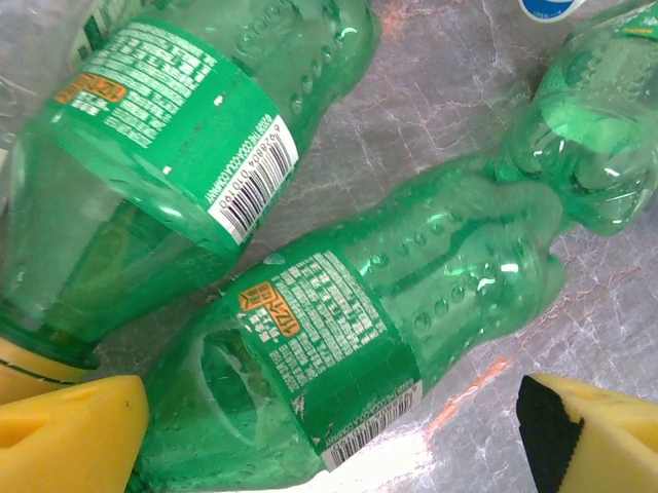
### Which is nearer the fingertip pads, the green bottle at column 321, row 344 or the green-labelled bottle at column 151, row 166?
The green bottle is nearest.

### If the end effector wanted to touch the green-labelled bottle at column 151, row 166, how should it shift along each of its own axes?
Go 3.8 cm to the left, 5.0 cm up and 1.4 cm forward.

